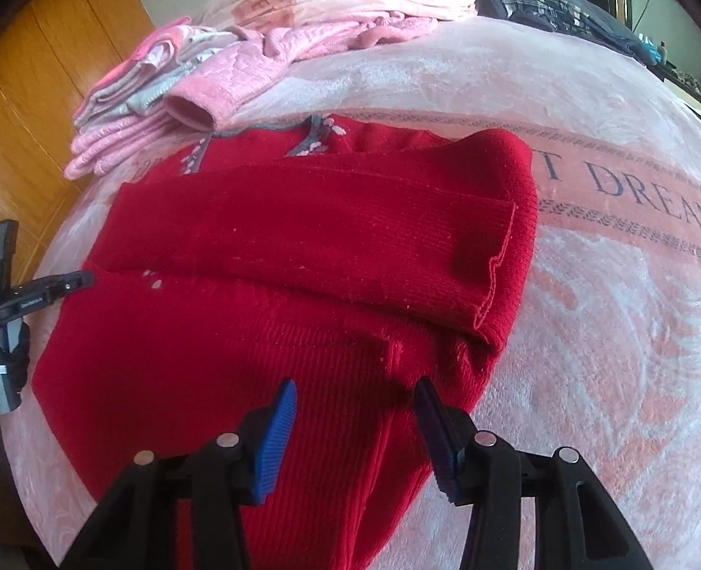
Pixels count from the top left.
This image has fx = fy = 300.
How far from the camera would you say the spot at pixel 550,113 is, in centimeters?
22.2 centimeters
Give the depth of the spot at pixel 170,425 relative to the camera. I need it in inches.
5.4 inches
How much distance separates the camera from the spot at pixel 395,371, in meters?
0.129 meters
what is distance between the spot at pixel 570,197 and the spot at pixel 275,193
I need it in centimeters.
21.1 centimeters
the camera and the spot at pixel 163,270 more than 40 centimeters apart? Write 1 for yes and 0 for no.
0
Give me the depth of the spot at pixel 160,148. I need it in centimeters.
38.8 centimeters
